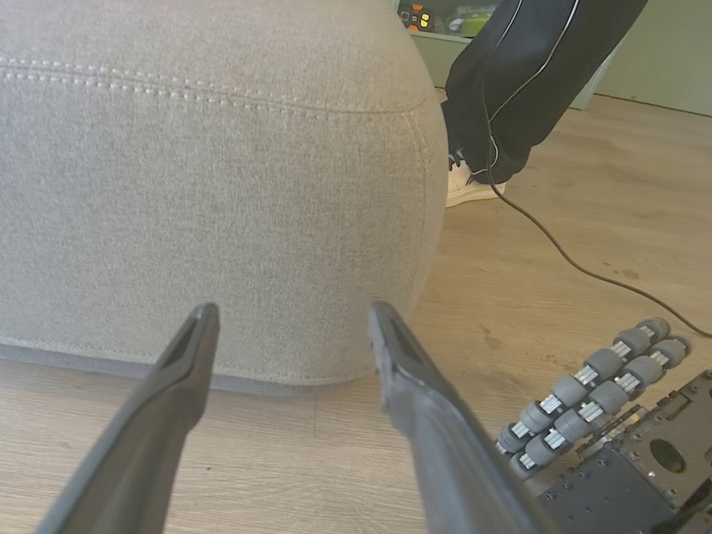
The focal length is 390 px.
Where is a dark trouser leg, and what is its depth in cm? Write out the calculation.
Location: (530, 80)
Endpoints: (484, 26), (575, 96)
Size in the image = sqrt((575 - 484)^2 + (96 - 26)^2) = 115 px
True size ≈ 20.4 cm
Depth = focal length * true size / size in the image = 390 * 20.4 / 115 = 69.2 cm
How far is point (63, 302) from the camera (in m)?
0.29
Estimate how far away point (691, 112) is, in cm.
170.6
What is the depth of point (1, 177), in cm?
22.7
